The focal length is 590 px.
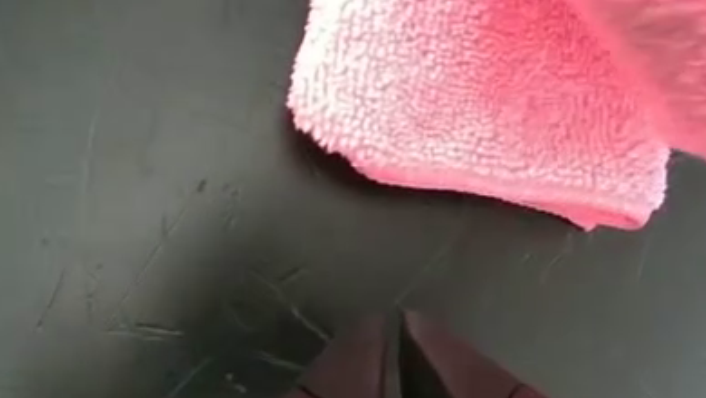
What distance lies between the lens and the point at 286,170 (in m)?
0.147

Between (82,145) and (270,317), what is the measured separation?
0.060 m

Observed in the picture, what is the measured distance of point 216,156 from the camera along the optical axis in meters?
0.144

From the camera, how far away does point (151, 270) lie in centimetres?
13.7

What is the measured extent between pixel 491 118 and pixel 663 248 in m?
0.072

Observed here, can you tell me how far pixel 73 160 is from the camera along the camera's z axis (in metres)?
0.136

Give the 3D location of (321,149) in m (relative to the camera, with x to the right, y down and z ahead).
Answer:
(-0.008, -0.012, 0.149)

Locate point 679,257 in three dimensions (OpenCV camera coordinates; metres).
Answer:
(0.094, 0.017, 0.170)

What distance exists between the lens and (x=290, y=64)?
0.150 metres

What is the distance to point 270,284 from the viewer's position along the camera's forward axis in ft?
0.471

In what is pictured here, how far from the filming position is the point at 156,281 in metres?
0.137

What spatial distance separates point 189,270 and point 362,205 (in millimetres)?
46

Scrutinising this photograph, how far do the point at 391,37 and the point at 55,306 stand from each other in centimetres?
10.0

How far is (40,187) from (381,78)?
0.083 metres

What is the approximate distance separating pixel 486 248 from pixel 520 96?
0.041m

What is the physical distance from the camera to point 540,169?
0.139 m

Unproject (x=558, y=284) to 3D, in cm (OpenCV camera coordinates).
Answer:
(5.6, 2.4, 16.0)

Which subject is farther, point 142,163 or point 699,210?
point 699,210

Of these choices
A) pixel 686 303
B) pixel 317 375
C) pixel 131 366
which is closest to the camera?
pixel 317 375

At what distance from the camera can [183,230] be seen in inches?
5.51

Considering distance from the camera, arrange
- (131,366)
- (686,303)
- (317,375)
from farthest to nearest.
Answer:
(686,303) → (131,366) → (317,375)

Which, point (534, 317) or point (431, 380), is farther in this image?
point (534, 317)

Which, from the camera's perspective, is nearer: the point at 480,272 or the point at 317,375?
the point at 317,375
